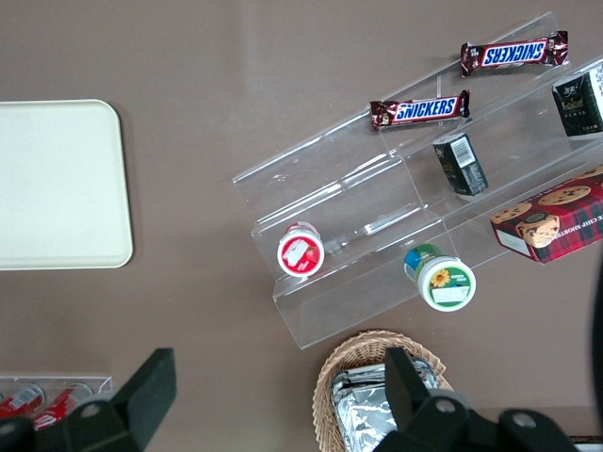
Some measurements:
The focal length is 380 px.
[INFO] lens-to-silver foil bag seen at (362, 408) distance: 52.3 centimetres
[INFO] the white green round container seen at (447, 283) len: 8.1 centimetres
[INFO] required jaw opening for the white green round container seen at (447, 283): 4.7 centimetres
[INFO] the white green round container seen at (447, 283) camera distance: 35.2 centimetres
